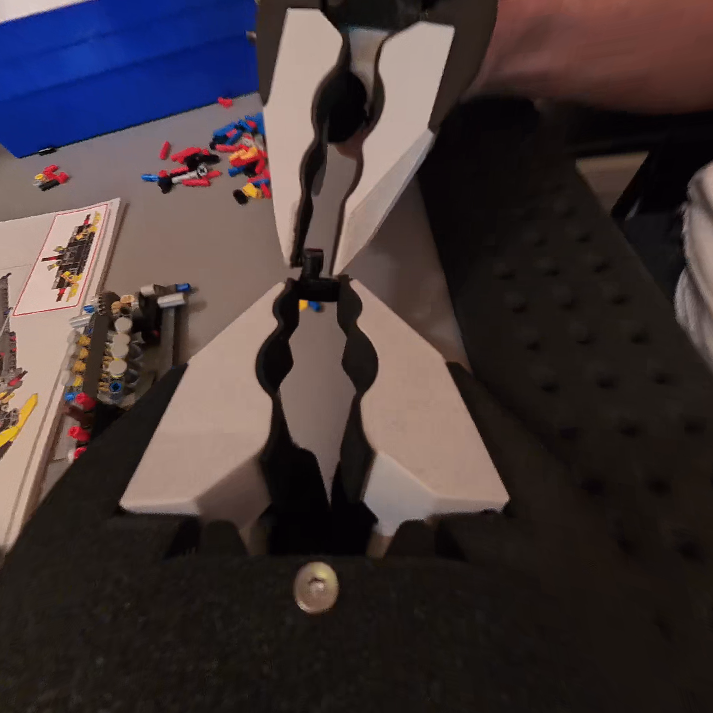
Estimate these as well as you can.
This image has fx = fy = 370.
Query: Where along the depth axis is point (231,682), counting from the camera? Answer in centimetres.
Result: 4.3 cm
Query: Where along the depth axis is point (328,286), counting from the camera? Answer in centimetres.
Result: 13.6 cm
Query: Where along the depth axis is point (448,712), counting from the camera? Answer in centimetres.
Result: 4.4 cm
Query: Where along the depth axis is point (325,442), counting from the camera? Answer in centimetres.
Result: 19.2 cm
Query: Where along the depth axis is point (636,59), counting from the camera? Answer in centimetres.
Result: 23.9 cm
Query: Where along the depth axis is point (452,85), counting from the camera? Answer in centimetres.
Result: 13.4 cm
